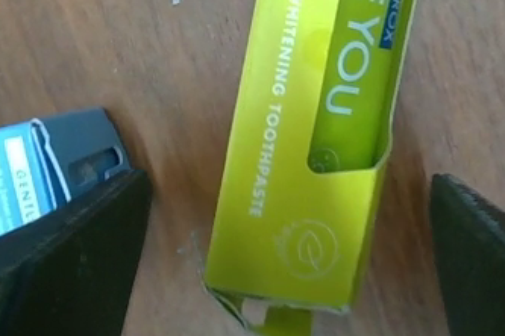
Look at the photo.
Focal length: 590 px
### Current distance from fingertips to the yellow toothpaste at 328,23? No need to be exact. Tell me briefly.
46mm, roughly.

